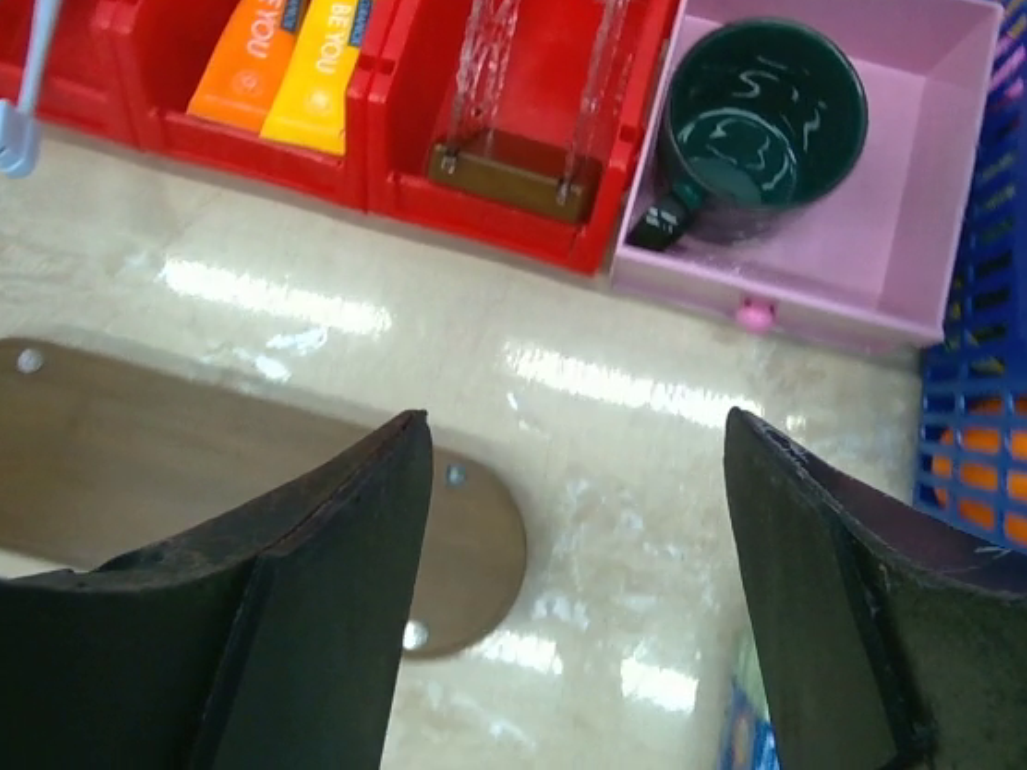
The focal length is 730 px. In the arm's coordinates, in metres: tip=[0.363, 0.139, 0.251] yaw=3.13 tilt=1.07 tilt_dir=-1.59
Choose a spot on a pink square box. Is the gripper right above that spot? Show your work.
Pink square box: pixel (854, 272)
Spot straight below the gripper: (576, 458)
Offset right in the picture ≈ 0.151 m
Offset up in the picture ≈ 0.099 m
Picture right, in the arm's axes = (cos(yaw), sin(yaw)) = (cos(3.13), sin(3.13)) = (-1.000, 0.012)
Picture up, in the arm's axes = (-sin(yaw), cos(yaw)) = (-0.012, -1.000)
Move = offset right × picture right + offset up × picture up = 0.151 × (-1.000, 0.012) + 0.099 × (-0.012, -1.000) = (-0.152, -0.097) m
Target = tip + move = (0.363, 0.139) + (-0.152, -0.097) = (0.211, 0.042) m
Length of the move = √((-0.152)² + (-0.097)²) = 0.180 m
Lined up (within 0.02 m)? 0.180 ≥ 0.02, so no
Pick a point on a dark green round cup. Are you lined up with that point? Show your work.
Dark green round cup: pixel (763, 132)
Spot straight below the gripper: (576, 458)
Offset right in the picture ≈ 0.098 m
Offset up in the picture ≈ 0.168 m
Picture right, in the arm's axes = (cos(yaw), sin(yaw)) = (cos(3.13), sin(3.13)) = (-1.000, 0.012)
Picture up, in the arm's axes = (-sin(yaw), cos(yaw)) = (-0.012, -1.000)
Move = offset right × picture right + offset up × picture up = 0.098 × (-1.000, 0.012) + 0.168 × (-0.012, -1.000) = (-0.100, -0.167) m
Target = tip + move = (0.363, 0.139) + (-0.100, -0.167) = (0.263, -0.028) m
Length of the move = √((-0.100)² + (-0.167)²) = 0.195 m
Lined up (within 0.02 m)? 0.195 ≥ 0.02, so no
